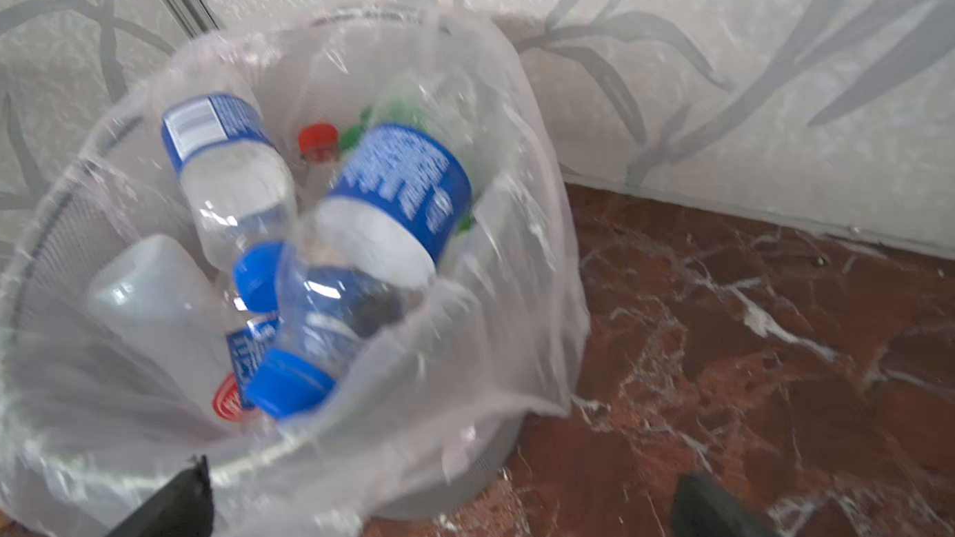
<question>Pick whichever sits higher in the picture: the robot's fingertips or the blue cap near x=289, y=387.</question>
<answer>the blue cap near x=289, y=387</answer>
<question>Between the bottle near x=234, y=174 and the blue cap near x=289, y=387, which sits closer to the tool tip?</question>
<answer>blue cap</answer>
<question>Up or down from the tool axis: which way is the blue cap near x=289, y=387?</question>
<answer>down</answer>
